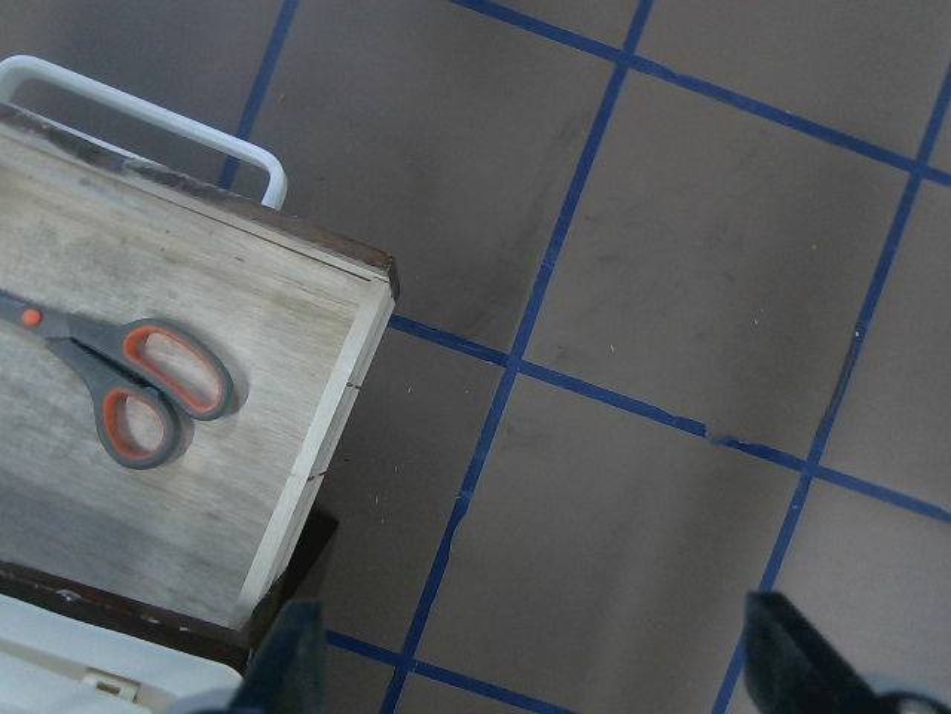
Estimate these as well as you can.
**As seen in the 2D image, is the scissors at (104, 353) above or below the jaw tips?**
above

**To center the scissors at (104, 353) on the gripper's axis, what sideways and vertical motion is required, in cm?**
left: 22.3, up: 3.8

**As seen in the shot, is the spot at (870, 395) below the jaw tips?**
no

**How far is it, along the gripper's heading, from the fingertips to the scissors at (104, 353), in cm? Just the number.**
22.7

